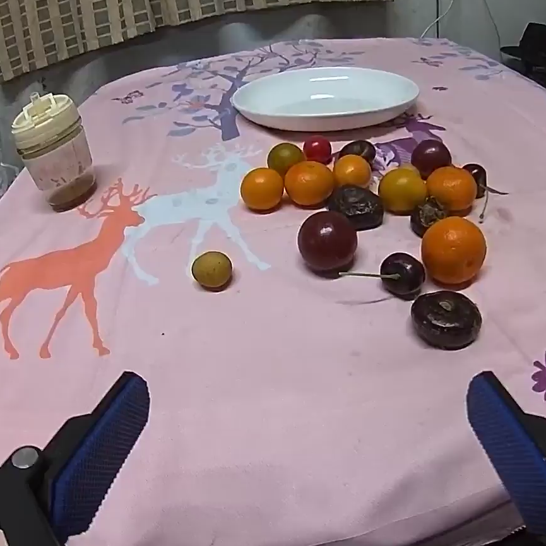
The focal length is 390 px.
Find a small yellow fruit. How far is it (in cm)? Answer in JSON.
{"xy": [211, 270], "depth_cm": 26.2}
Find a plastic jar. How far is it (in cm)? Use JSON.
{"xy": [50, 139], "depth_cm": 32.3}
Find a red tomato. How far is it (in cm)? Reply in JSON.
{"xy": [317, 148], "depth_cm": 38.6}
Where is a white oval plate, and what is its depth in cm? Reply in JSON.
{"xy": [317, 99], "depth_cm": 54.8}
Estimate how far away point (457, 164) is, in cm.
38.1
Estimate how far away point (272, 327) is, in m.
0.240
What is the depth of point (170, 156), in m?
0.439
